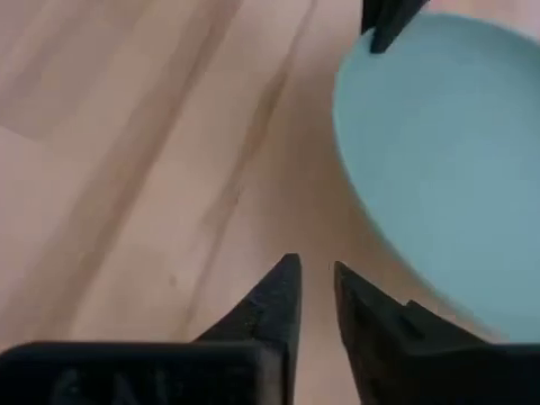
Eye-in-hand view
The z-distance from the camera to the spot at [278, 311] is 7 cm.
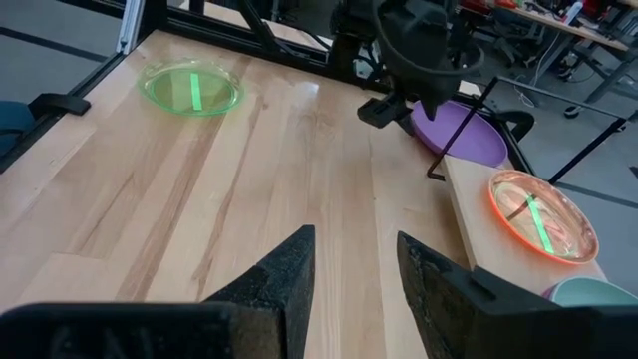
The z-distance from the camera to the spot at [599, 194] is 229 cm.
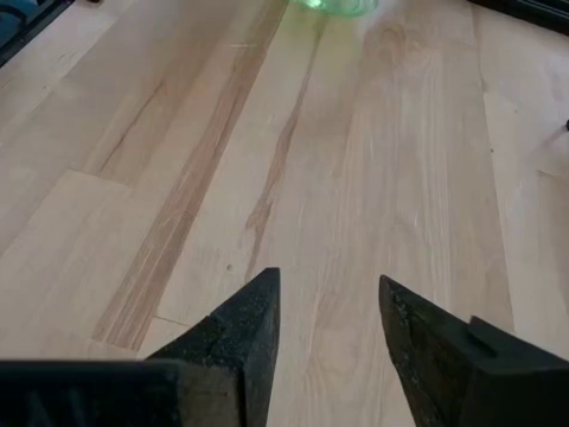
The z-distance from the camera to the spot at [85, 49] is 33 cm.
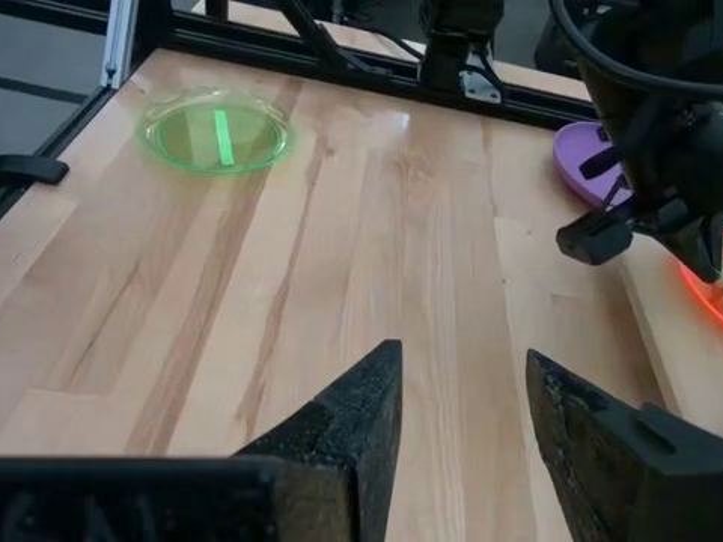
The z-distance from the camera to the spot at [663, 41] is 26 cm.
